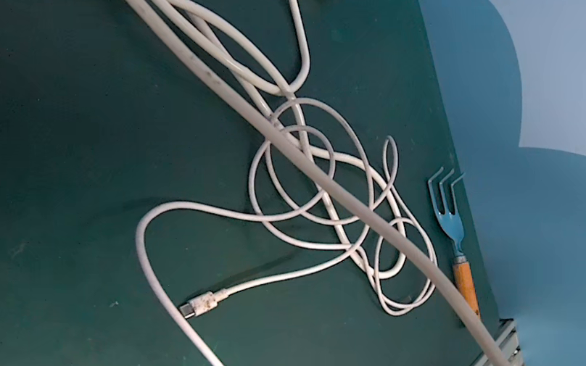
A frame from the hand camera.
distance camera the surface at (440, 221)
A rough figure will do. Looks like 59 centimetres.
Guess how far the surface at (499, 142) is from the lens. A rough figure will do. 68 centimetres or so.
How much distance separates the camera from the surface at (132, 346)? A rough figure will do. Roughly 30 centimetres.
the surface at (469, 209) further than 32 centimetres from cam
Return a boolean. True
